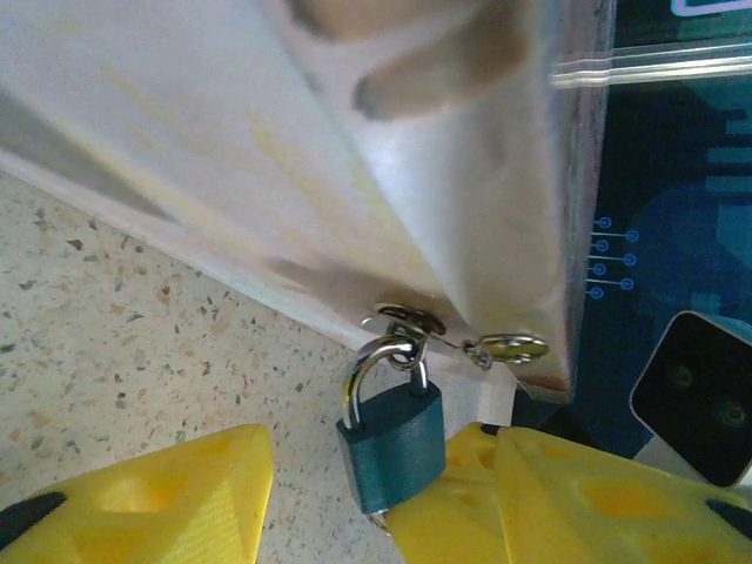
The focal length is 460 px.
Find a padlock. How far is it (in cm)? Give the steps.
Position in the image: (393, 431)
Edge pixels: (339, 433), (442, 411)
Size in the image = sqrt((442 - 339)**2 + (433 - 411)**2) = 105 px
Real size ~ 2.4 cm
Depth = focal length * real size / size in the image = 460 * 2.4 / 105 = 10.5 cm
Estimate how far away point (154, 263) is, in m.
0.103
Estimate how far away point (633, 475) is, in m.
0.069
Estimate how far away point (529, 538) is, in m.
0.073
